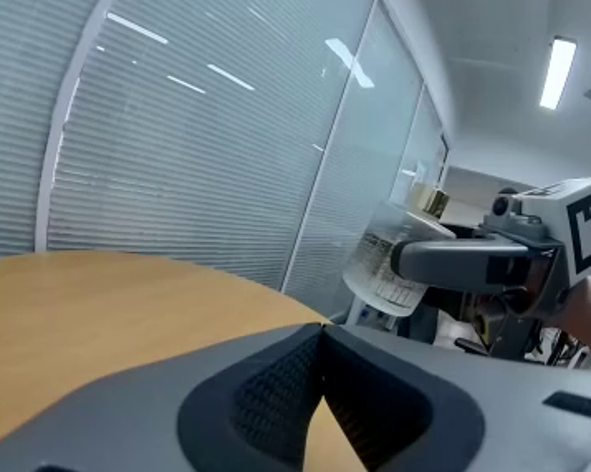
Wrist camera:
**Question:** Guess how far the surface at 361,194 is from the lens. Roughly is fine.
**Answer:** 172 centimeters.

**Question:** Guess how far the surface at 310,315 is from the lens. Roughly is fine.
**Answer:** 74 centimeters.

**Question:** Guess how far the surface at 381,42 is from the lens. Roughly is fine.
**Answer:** 124 centimeters.

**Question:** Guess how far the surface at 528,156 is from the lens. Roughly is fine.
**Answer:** 262 centimeters.

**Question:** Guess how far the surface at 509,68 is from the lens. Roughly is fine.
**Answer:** 210 centimeters.

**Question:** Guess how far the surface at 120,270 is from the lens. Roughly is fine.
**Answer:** 63 centimeters.

